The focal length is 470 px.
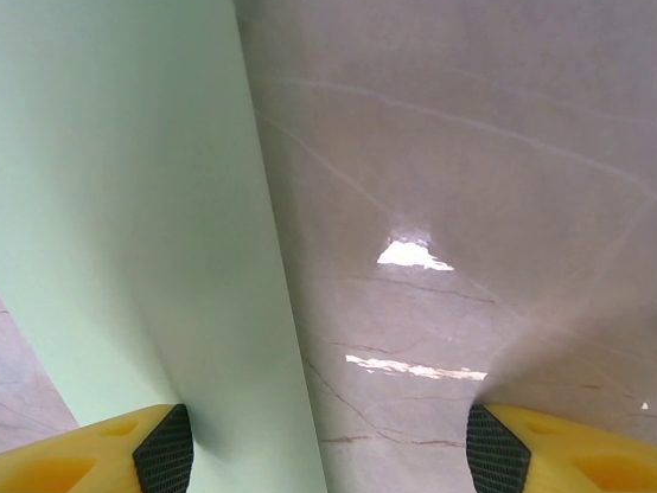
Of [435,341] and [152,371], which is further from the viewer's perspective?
[152,371]

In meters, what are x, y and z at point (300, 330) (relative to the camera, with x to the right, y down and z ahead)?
(-0.006, 0.017, 0.093)

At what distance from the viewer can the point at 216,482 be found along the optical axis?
0.406 ft

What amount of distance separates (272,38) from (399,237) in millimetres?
35

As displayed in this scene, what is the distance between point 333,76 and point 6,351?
13.5 centimetres

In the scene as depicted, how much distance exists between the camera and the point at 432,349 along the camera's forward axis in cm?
8.5

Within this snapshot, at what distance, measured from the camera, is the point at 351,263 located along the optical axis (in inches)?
3.14

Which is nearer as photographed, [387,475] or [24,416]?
[387,475]

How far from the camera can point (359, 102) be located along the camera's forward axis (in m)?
0.064

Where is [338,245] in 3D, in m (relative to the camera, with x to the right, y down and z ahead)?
(0.002, 0.000, 0.079)

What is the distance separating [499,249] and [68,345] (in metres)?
0.112

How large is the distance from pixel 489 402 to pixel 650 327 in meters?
0.031

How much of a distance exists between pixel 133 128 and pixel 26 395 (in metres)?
0.121

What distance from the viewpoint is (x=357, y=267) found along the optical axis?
0.080 m

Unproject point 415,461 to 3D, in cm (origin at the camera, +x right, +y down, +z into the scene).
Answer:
(2.0, 4.9, 10.4)

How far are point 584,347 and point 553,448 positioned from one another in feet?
0.055

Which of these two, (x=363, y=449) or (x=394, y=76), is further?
(x=363, y=449)

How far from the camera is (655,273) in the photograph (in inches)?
2.53

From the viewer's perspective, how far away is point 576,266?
6.7 centimetres

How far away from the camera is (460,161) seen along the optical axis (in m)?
0.064

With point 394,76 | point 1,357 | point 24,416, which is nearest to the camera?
point 394,76

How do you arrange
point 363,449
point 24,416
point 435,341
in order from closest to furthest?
1. point 435,341
2. point 363,449
3. point 24,416

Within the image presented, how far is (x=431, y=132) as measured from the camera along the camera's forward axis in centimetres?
6.4
